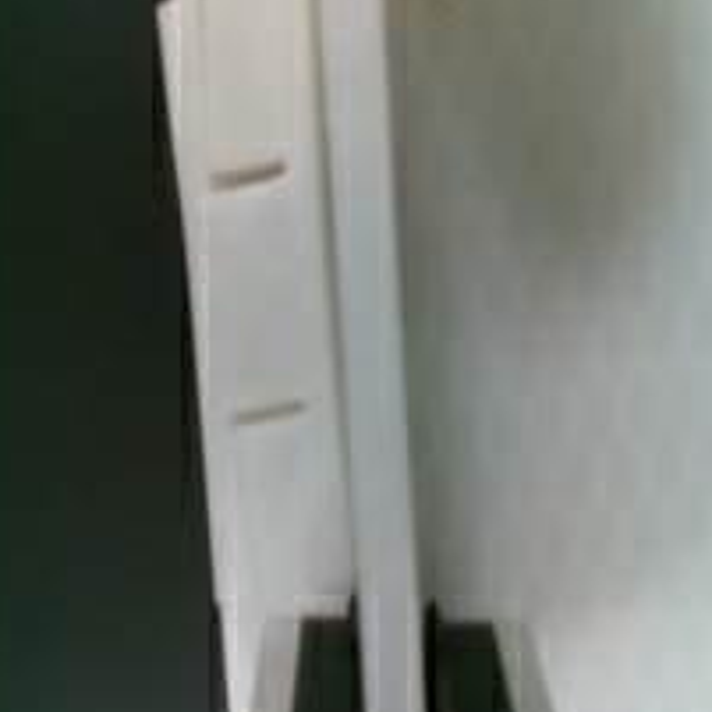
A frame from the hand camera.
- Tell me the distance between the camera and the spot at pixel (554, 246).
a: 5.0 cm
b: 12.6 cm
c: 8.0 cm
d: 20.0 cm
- c
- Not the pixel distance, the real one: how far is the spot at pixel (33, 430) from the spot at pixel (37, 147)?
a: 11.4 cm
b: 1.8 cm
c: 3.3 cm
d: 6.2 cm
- c
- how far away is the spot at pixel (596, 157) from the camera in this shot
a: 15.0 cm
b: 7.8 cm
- b
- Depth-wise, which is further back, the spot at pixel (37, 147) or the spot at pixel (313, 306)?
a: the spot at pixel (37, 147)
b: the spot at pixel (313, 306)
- a
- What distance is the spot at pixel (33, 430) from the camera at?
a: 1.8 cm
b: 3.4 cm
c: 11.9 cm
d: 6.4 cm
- c
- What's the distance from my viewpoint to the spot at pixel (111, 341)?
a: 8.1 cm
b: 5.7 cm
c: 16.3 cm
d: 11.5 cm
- d
